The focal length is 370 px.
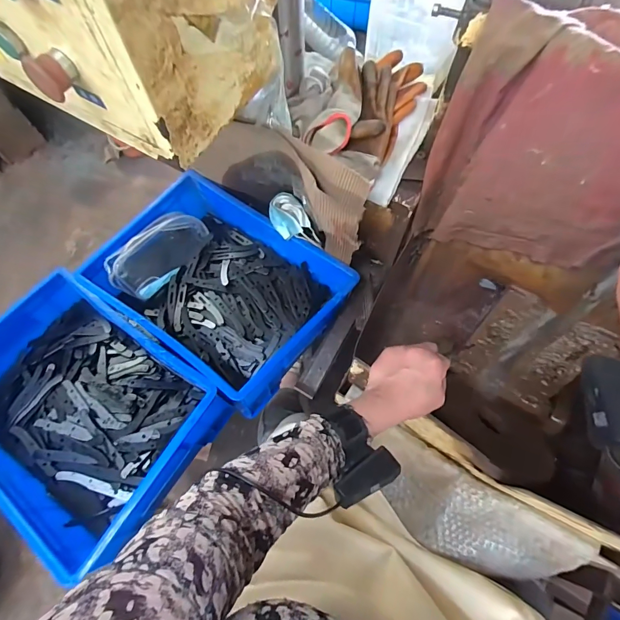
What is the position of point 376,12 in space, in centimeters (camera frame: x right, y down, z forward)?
(10.4, -46.7, 58.2)

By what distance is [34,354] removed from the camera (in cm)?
67.7

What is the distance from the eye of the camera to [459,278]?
598 millimetres

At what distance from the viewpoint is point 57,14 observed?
0.987 feet

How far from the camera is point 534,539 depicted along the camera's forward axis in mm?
533

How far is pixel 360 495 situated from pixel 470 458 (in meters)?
0.191

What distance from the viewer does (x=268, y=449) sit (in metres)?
0.351

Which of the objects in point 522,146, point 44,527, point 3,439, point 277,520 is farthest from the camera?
point 3,439

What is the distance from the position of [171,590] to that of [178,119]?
1.266 feet

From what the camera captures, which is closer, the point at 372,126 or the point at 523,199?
the point at 523,199

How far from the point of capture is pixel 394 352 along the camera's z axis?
467mm

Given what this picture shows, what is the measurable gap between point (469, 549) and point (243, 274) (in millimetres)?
595

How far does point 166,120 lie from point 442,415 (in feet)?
1.698

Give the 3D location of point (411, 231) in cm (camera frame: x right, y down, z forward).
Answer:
(16.6, -12.8, 60.6)

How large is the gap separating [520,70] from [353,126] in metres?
0.208

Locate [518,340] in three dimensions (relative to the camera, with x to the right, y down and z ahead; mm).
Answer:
(313, 45, 555)

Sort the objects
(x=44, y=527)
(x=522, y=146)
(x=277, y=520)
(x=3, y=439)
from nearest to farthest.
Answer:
(x=277, y=520)
(x=522, y=146)
(x=44, y=527)
(x=3, y=439)

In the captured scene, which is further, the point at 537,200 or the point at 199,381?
the point at 199,381

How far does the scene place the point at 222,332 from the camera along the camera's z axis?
2.263 ft

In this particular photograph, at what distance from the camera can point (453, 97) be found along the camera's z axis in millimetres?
446

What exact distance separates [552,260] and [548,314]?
0.326ft

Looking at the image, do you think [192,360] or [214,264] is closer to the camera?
[192,360]

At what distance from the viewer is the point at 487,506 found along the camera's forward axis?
1.757 feet
